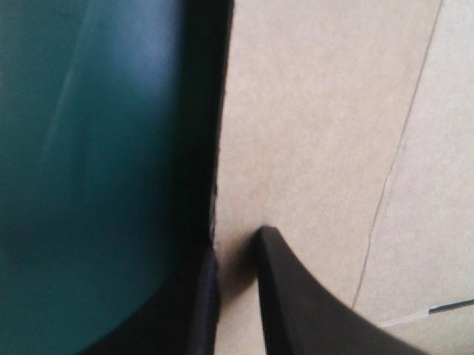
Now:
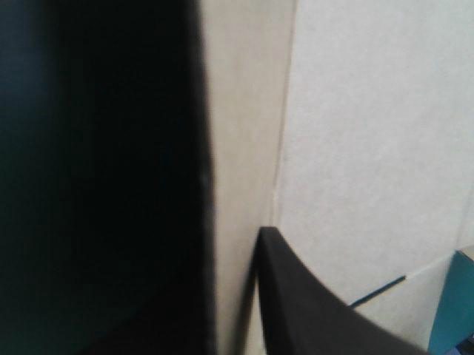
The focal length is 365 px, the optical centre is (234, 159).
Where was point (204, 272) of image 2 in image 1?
on the gripper
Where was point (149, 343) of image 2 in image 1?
on the gripper
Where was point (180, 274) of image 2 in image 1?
on the gripper
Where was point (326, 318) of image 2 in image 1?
on the gripper
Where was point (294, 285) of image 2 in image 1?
on the gripper
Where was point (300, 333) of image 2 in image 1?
on the gripper
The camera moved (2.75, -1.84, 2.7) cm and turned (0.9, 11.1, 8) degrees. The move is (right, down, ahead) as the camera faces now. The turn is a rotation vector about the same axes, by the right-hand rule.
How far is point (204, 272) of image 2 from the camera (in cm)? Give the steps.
In image 1: it moves with the camera, so can't triangulate
Estimated depth ≈ 8.9 cm
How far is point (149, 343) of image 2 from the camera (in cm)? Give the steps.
In image 1: it moves with the camera, so can't triangulate
Estimated depth ≈ 6.1 cm
